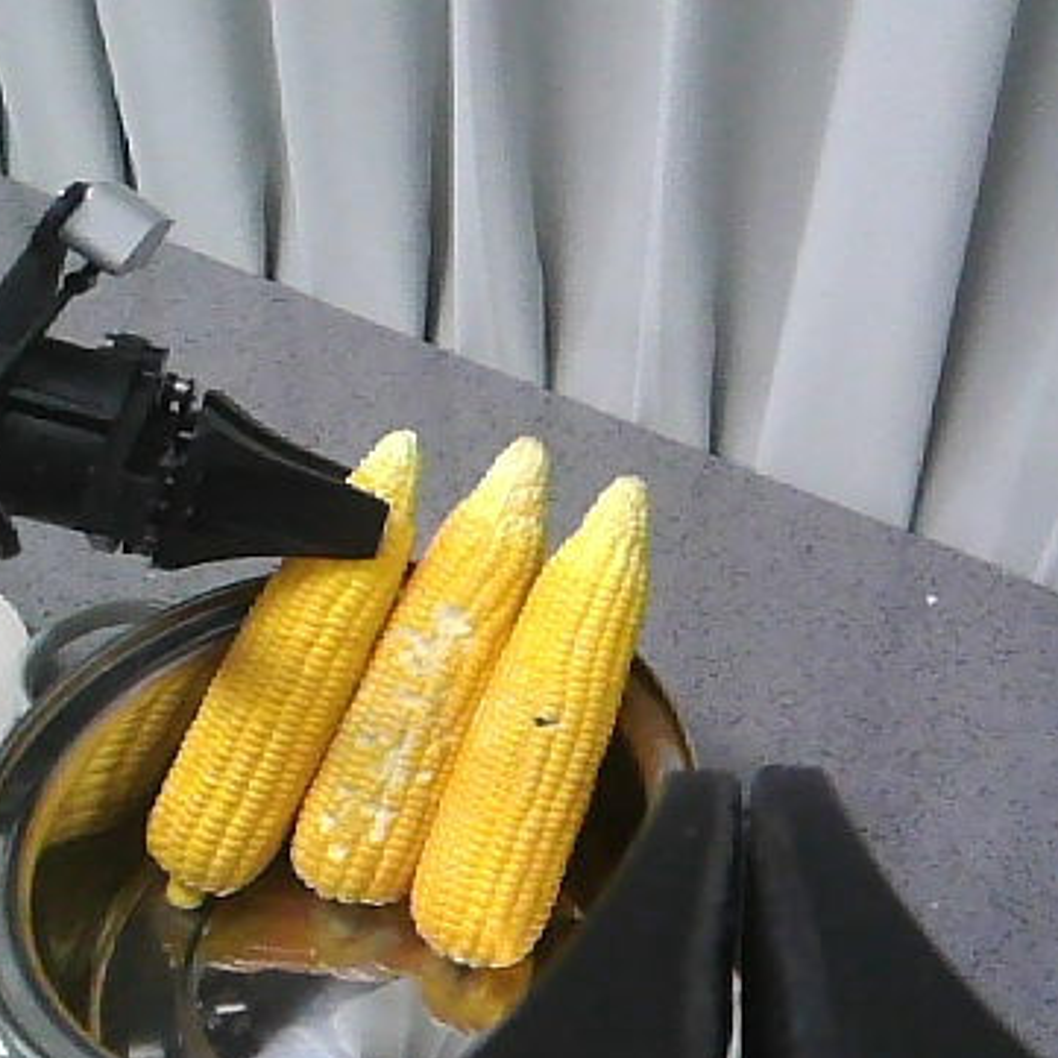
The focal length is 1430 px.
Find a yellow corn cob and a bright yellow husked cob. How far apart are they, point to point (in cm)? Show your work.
Yellow corn cob: at (511, 801), depth ≈ 49.8 cm
Bright yellow husked cob: at (361, 825), depth ≈ 51.5 cm
Gap in the image plane ≈ 5.7 cm
Depth gap = 51.5 - 49.8 = 1.7 cm
Distance = sqrt(gap in the image plane^2 + depth gap^2) = sqrt(5.7^2 + 1.7^2) = 5.9 cm
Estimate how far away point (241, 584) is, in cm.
54.6
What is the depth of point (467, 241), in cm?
85.4
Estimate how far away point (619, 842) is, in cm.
52.0
